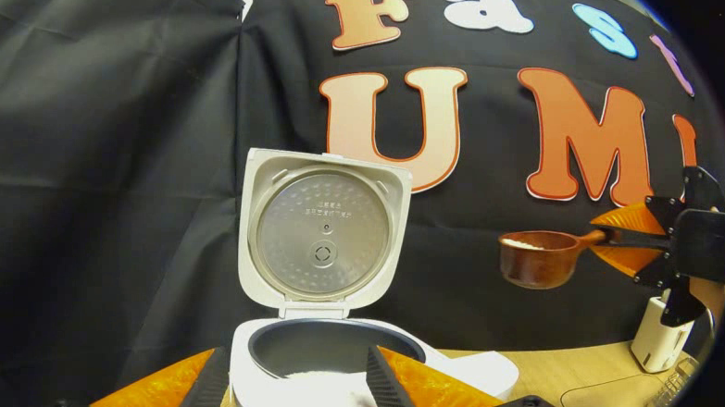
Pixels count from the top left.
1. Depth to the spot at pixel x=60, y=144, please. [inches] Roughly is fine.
Roughly 12in
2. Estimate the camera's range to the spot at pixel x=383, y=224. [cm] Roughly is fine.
Roughly 43cm
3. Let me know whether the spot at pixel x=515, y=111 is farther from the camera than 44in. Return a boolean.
False
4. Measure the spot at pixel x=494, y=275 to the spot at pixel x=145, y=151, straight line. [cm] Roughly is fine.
Roughly 80cm
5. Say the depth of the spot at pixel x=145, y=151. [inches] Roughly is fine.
Roughly 20in
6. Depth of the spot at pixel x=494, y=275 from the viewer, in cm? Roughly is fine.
Roughly 55cm
